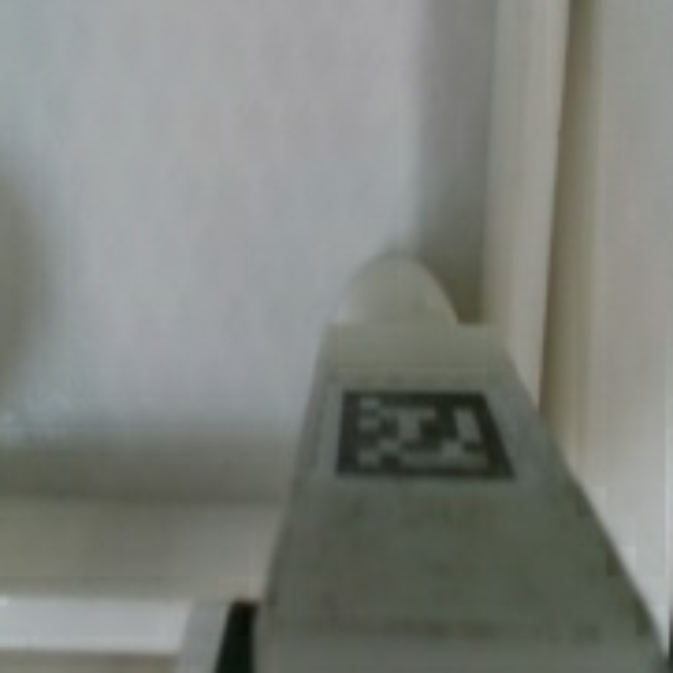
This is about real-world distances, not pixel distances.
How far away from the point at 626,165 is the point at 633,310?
16 mm

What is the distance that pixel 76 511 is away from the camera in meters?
0.144

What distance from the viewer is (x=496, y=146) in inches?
4.98

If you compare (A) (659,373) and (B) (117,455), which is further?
(B) (117,455)

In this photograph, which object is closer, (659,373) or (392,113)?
(659,373)

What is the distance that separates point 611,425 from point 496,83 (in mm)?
48

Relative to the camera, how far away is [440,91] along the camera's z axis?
0.428 feet

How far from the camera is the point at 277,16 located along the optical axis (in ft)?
0.421

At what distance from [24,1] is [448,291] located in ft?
0.324

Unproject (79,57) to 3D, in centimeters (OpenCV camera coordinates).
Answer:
(-5.5, -3.4, 13.0)

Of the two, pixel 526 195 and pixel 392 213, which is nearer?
pixel 526 195

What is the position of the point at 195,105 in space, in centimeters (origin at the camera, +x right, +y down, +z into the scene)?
(-3.1, -2.9, 13.2)

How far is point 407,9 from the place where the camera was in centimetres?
12.8

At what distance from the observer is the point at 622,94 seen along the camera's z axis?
103 mm

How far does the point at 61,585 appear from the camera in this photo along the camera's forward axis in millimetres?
132

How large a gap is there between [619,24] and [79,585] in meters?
0.126

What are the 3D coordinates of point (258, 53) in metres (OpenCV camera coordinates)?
(-0.017, -0.035, 0.130)

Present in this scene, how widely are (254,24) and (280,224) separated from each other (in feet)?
0.083

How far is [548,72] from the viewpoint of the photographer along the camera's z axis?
0.107m

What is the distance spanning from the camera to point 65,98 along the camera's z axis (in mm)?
132
